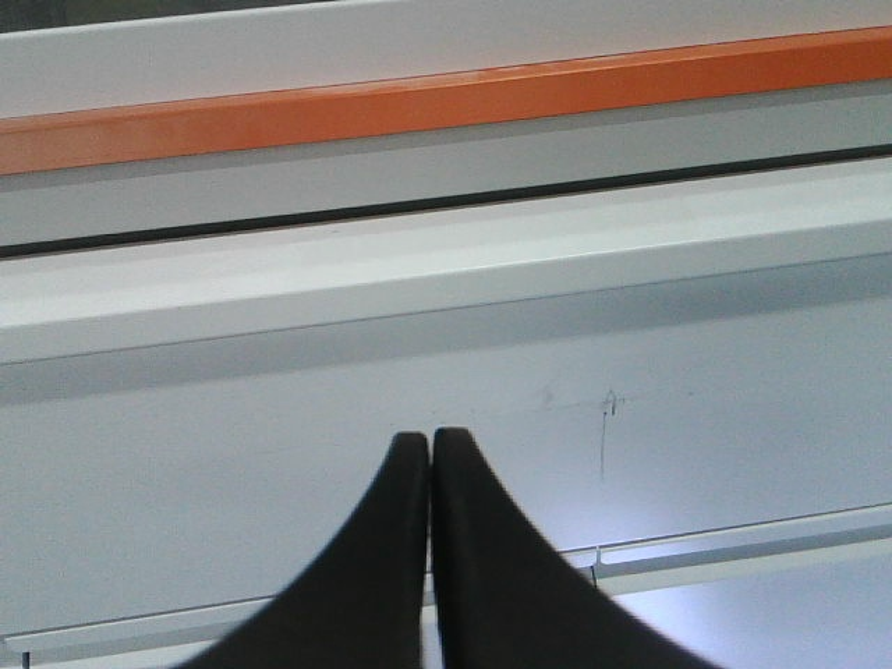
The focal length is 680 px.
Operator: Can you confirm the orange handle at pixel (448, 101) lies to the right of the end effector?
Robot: yes
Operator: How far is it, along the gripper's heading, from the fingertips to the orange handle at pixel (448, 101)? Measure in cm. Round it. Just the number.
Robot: 23
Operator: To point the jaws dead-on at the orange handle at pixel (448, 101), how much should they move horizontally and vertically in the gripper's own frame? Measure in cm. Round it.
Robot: right: 1, up: 4
